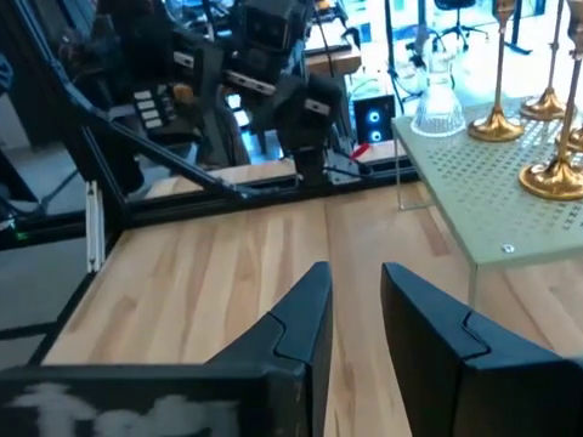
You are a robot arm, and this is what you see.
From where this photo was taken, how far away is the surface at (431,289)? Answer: That's 8.4 centimetres.
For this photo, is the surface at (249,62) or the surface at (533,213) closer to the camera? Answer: The surface at (533,213) is nearer the lens.
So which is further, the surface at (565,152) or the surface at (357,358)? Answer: It would be the surface at (357,358).
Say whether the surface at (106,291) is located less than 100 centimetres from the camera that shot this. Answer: yes
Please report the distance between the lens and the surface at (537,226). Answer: It's about 30.8 centimetres away.
